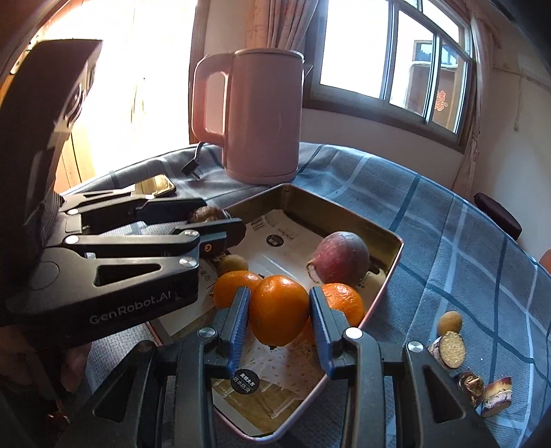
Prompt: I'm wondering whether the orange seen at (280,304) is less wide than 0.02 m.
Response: No

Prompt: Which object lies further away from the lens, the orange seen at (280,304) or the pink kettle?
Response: The pink kettle

